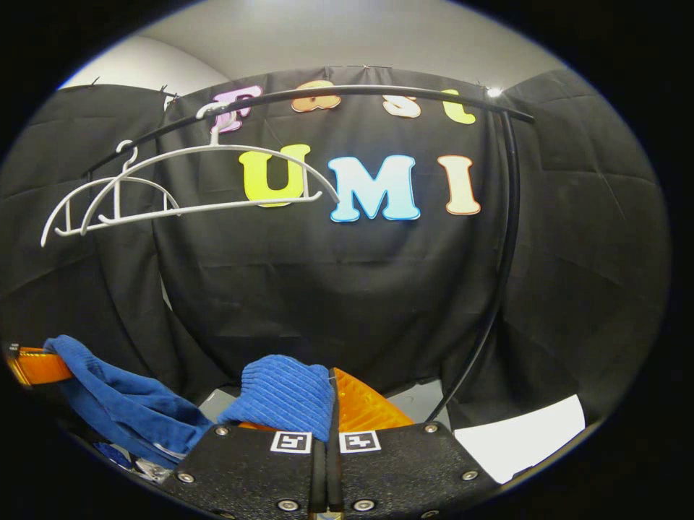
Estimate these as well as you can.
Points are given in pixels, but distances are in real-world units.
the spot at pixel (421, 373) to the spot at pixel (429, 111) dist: 53.2 in
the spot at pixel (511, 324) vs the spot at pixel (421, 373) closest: the spot at pixel (511, 324)
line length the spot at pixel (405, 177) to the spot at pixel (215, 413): 57.0 in
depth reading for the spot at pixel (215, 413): 28.1 in
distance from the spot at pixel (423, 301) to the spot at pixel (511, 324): 16.3 in
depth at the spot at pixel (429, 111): 30.0 in
